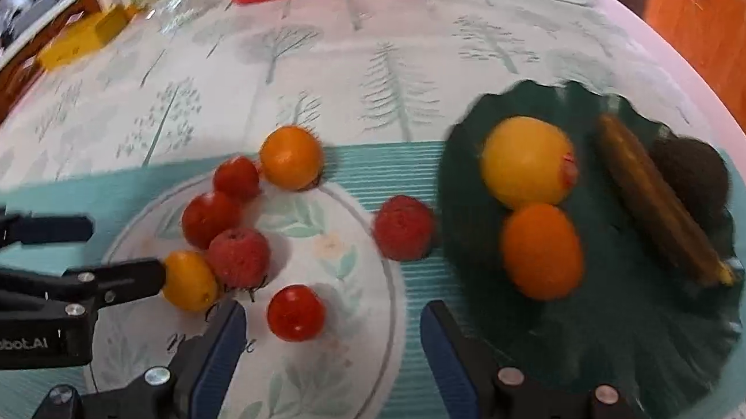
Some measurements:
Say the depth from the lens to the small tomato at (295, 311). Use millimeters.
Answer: 155 mm.
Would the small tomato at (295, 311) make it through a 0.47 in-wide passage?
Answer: Nope.
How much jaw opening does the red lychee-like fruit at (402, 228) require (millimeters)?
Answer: 32 mm.
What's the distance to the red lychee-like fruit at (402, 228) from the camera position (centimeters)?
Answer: 17 cm.
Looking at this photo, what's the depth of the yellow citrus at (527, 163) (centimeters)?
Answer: 16 cm.
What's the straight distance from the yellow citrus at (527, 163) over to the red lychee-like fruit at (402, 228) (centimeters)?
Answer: 7 cm.
